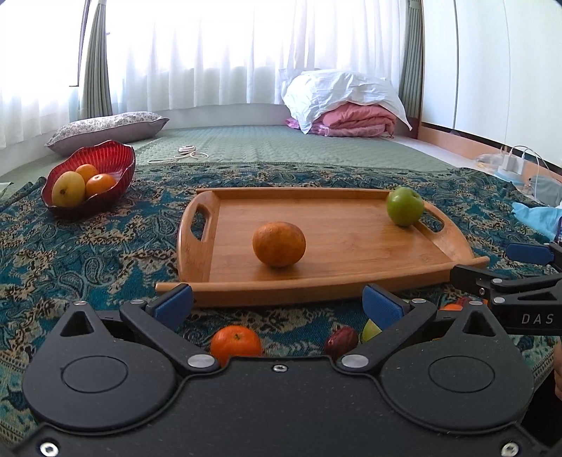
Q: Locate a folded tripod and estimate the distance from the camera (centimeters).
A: I can't answer that: there isn't a folded tripod in the photo.
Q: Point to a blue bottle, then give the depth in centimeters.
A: I can't spot any blue bottle.
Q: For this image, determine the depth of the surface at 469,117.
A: 109.1 centimetres
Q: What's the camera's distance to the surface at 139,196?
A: 45.2 centimetres
